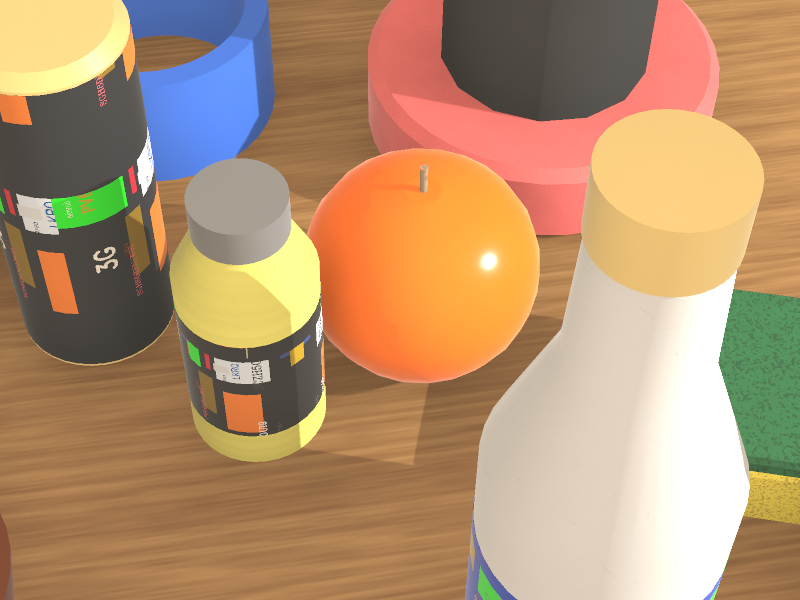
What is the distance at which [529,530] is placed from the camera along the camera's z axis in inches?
12.55

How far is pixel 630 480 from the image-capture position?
302mm

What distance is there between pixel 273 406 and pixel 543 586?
167 mm

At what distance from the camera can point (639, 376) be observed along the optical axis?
28.5 centimetres

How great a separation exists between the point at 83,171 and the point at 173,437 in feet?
0.337

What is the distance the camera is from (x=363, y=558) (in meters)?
0.476

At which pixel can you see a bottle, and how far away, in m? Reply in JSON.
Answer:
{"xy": [628, 386], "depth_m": 0.287}

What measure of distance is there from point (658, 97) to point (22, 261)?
23.8 centimetres

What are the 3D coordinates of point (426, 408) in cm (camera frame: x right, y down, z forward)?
(0.9, 3.7, 51.2)

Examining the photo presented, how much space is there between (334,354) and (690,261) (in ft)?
0.912

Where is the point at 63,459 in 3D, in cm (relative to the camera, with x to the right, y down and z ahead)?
(-11.1, 5.3, 49.8)

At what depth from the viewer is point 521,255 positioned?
0.482 m

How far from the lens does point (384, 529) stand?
1.582ft

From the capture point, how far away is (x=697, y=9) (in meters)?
0.646

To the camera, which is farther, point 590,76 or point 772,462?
point 590,76

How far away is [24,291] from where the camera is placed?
0.497m

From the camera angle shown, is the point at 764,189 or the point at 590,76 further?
the point at 764,189

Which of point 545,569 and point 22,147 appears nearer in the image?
point 545,569
